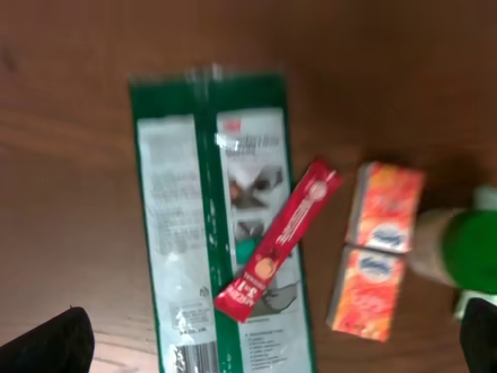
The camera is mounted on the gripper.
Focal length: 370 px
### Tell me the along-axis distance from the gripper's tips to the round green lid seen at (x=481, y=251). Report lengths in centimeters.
16.5cm

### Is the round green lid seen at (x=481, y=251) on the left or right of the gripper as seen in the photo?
right

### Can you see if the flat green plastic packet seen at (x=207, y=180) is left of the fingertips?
yes

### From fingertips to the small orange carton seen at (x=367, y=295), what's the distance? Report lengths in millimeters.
245mm

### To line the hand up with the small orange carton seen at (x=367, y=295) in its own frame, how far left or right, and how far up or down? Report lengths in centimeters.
right 8.5cm and down 13.6cm

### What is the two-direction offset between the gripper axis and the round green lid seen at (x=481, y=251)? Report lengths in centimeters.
right 16.0cm and down 7.7cm

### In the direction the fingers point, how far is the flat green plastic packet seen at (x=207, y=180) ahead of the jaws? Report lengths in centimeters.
22.8cm

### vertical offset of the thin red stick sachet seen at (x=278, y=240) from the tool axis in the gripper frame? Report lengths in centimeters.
down 9.2cm

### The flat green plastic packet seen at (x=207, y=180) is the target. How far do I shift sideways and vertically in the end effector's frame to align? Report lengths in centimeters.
left 5.5cm and down 4.5cm

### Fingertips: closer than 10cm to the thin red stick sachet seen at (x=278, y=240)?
no

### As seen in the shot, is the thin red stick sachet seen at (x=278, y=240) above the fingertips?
yes

